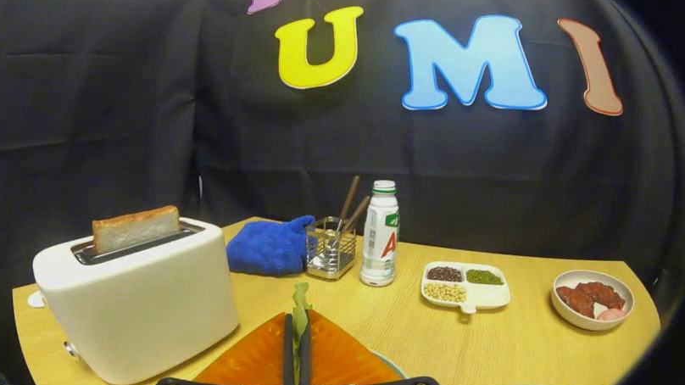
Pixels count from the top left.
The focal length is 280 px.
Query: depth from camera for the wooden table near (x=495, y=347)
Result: 28 centimetres
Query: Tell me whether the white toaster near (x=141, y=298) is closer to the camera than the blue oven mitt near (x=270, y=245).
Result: Yes
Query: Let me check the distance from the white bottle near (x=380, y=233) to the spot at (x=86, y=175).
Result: 102 centimetres
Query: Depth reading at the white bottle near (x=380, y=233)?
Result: 45 centimetres
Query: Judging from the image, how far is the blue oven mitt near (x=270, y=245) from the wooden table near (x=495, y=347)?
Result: 43 centimetres
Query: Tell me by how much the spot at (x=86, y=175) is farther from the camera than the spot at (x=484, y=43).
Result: 15 centimetres
